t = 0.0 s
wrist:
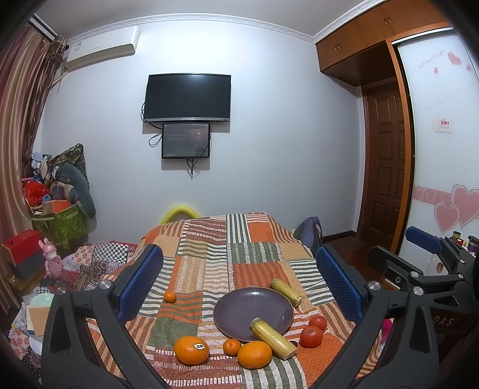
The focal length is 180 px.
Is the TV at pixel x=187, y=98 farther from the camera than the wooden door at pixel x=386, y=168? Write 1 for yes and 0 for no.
0
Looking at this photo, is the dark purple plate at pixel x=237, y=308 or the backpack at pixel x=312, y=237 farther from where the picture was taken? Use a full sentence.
Between the backpack at pixel x=312, y=237 and the dark purple plate at pixel x=237, y=308, the one that lies farther from the camera is the backpack.
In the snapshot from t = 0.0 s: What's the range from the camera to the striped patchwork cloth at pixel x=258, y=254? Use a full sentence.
The striped patchwork cloth at pixel x=258, y=254 lies at roughly 0.70 m from the camera.
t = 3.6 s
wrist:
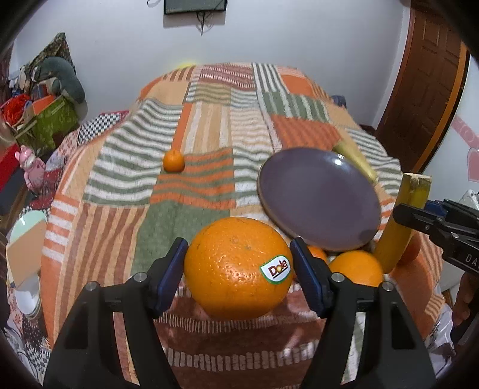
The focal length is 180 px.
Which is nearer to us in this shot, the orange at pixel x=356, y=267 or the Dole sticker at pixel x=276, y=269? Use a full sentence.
Of the orange at pixel x=356, y=267 and the Dole sticker at pixel x=276, y=269, the lower depth value goes to the Dole sticker.
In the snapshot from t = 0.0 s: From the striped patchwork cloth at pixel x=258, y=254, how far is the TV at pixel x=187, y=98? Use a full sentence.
Going straight from the striped patchwork cloth at pixel x=258, y=254 to the TV at pixel x=187, y=98 covers 1.30 m.
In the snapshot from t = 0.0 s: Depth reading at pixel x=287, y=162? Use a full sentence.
Pixel x=287, y=162 is at a depth of 1.73 m.
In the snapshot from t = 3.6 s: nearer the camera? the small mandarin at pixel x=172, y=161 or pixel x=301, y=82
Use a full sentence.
Of pixel x=301, y=82 and the small mandarin at pixel x=172, y=161, the one nearer the lens is the small mandarin at pixel x=172, y=161.
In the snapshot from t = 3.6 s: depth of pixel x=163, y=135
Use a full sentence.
Pixel x=163, y=135 appears at a camera distance of 0.33 m.
